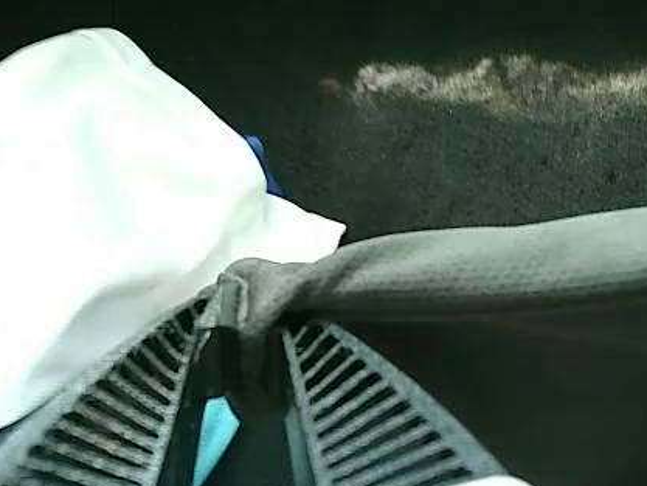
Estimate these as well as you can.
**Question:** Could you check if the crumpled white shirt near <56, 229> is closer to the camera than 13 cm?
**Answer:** No.

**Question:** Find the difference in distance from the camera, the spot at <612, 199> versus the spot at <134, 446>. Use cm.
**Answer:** Something like 22.3 cm.

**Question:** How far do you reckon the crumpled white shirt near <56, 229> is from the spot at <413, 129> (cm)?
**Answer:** Around 16.7 cm.

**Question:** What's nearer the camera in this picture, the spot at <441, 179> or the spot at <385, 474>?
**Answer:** The spot at <385, 474> is nearer the lens.

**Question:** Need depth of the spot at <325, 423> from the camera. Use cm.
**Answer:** I'd say 9.7 cm.

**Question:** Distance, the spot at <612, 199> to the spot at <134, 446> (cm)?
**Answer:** Straight line: 27.3 cm.

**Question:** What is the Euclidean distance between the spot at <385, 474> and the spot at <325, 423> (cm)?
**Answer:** The distance is about 1.3 cm.

